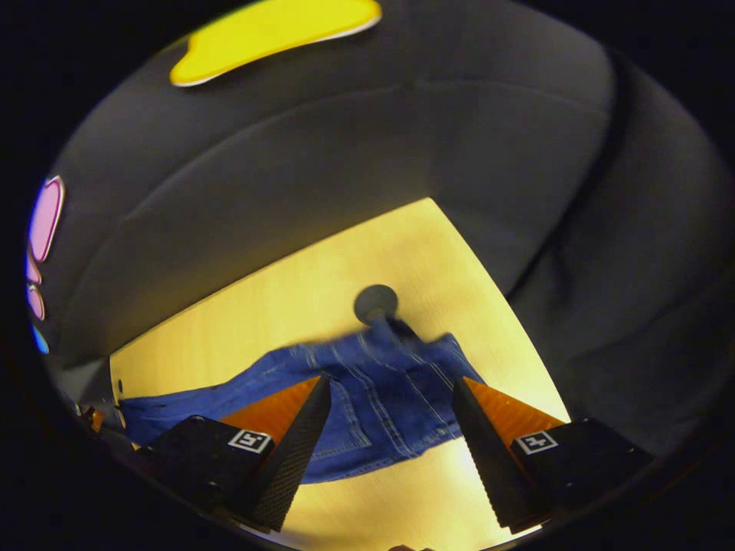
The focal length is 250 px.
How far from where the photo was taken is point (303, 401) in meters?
0.109

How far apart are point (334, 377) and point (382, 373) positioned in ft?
0.171

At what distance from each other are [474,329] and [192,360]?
41.9 cm

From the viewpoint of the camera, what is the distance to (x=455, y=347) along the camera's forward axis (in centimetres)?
22.3

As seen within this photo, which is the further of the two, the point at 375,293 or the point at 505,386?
the point at 375,293

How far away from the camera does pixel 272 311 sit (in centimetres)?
30.9

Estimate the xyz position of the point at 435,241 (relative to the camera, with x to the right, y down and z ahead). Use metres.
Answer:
(0.086, -0.050, 0.300)

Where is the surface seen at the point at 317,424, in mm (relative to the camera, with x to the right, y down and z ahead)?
(-28, 89, 106)

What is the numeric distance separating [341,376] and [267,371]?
0.095m

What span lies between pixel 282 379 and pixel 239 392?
2.87 inches

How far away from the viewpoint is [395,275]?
29.1 centimetres

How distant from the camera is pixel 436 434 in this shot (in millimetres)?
179

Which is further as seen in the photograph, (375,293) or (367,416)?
(375,293)

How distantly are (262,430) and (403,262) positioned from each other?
0.255 meters

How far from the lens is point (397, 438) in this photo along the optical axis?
0.612 ft

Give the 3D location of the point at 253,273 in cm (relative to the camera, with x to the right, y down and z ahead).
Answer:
(-17.8, -0.4, 35.4)

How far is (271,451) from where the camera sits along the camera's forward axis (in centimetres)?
6.2

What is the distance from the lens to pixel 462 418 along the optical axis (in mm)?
106

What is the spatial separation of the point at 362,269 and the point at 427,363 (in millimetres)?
150

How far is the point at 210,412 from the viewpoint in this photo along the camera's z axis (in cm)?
24.1
